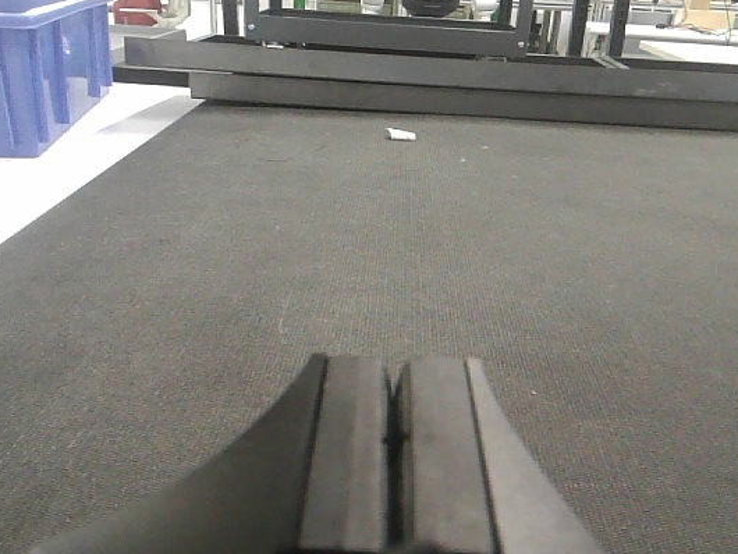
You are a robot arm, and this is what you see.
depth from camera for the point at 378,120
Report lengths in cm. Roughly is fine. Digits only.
93

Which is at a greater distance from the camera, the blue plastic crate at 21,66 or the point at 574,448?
blue plastic crate at 21,66

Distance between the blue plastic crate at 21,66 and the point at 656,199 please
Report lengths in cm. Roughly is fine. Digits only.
70

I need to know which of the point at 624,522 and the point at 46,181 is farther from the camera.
point at 46,181

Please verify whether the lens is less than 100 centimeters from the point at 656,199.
Yes

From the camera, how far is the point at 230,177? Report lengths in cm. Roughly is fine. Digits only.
69

